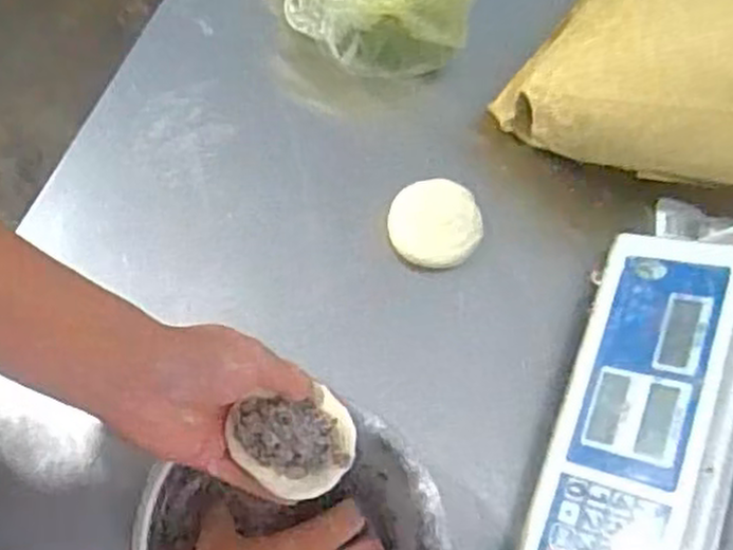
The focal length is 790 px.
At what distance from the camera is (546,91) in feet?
2.208

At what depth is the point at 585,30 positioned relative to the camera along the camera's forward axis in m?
0.671

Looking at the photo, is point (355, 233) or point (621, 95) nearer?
point (621, 95)

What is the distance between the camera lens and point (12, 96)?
158.1cm

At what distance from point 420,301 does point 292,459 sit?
234 mm

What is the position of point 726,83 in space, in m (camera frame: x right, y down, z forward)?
(0.247, -0.135, 0.595)

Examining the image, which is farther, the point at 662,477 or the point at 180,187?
the point at 180,187

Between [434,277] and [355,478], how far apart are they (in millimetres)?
198

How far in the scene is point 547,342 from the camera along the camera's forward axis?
69.7 cm

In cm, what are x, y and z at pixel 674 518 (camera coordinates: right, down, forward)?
(20.6, 16.5, 59.4)

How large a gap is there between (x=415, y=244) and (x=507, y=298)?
0.092m

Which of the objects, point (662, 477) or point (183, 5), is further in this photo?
point (183, 5)

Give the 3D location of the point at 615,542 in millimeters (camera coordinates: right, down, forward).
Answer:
(169, 184, 599)

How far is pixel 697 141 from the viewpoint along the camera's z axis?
622 mm

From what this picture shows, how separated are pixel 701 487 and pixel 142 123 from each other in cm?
51.4

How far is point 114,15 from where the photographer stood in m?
1.621

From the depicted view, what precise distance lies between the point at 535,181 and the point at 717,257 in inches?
6.17

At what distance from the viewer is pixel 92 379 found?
0.431 metres

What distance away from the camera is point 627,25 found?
25.24 inches

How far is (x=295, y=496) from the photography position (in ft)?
1.636

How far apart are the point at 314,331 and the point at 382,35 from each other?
279mm
